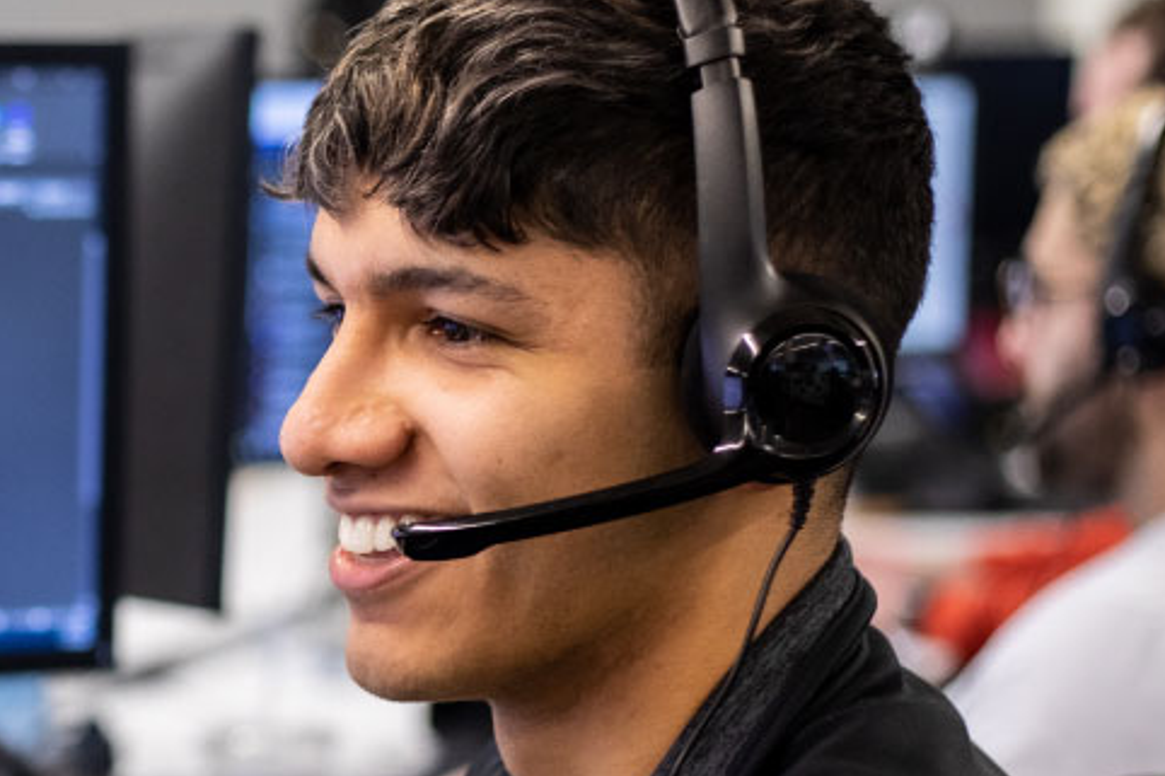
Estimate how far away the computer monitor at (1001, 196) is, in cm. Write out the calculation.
Edges: (963, 45), (996, 318)
Physical size: about 40.2 cm
Size in the image = sqrt((996 - 963)^2 + (318 - 45)^2) = 275 px
Focal length: about 2480 px
Distance = focal length * physical size / size in the image = 2480 * 40.2 / 275 = 362.5 cm
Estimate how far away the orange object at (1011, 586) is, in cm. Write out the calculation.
Edges: (938, 647), (1112, 510)
Physical size: about 23.3 cm
Size in the image = sqrt((1112 - 938)^2 + (647 - 510)^2) = 221 px
Distance = focal length * physical size / size in the image = 2480 * 23.3 / 221 = 261.5 cm
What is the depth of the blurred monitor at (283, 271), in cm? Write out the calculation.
Edges: (295, 79), (278, 461)
Physical size: about 35.4 cm
Size in the image = sqrt((295 - 278)^2 + (461 - 79)^2) = 382 px
Distance = focal length * physical size / size in the image = 2480 * 35.4 / 382 = 229.8 cm
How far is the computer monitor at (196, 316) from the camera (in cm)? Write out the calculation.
Edges: (196, 29), (170, 603)
Physical size: about 38.4 cm
Size in the image = sqrt((196 - 170)^2 + (603 - 29)^2) = 575 px
Distance = focal length * physical size / size in the image = 2480 * 38.4 / 575 = 165.6 cm
